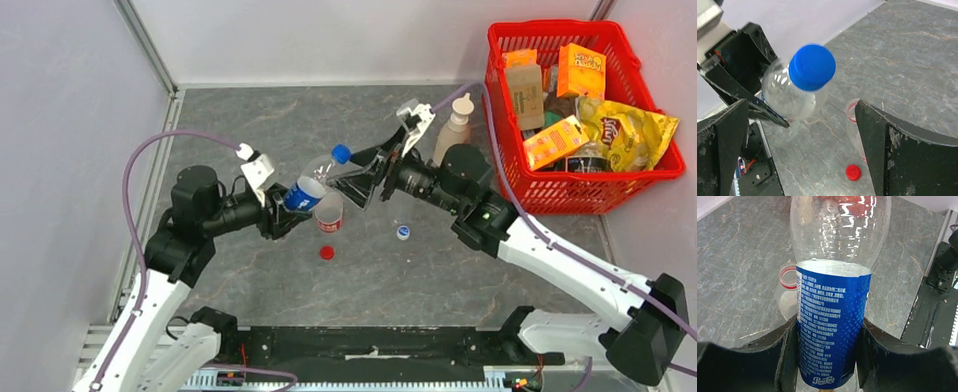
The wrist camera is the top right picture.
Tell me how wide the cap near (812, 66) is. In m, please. 0.03
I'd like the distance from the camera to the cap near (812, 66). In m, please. 0.13
